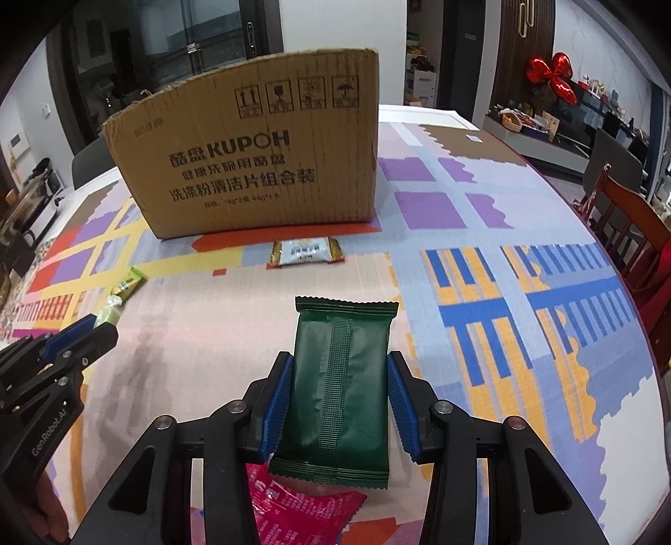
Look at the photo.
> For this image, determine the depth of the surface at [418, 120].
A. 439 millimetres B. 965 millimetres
A.
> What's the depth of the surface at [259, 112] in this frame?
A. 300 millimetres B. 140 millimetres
B.
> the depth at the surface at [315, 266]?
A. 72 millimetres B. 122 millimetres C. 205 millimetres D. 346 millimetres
C.
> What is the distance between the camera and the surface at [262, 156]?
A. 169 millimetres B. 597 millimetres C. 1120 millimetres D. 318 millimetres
A.
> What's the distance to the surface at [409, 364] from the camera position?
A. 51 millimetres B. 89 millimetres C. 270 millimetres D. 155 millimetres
D.
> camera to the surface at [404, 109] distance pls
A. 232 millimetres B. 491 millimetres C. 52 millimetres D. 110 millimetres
B.
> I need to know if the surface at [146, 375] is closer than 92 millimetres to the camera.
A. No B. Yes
A.
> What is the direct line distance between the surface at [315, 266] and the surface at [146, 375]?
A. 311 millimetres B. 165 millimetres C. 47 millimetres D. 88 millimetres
B.
